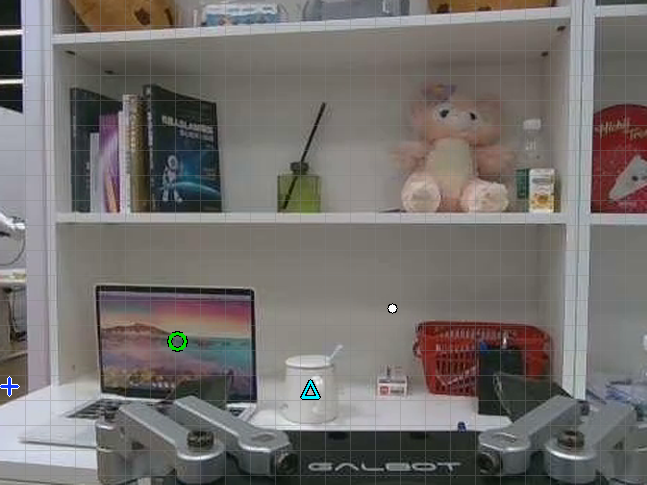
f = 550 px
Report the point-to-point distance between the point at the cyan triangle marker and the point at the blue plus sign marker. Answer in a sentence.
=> That's roughly 368.6 centimetres.
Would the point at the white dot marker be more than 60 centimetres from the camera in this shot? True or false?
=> true
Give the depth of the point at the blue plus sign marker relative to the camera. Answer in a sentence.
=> Its depth is about 379.9 centimetres.
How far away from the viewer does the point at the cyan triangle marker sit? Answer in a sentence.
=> It's roughly 89.0 centimetres from the lens.
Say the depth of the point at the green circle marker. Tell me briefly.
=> 97.8 centimetres from the camera.
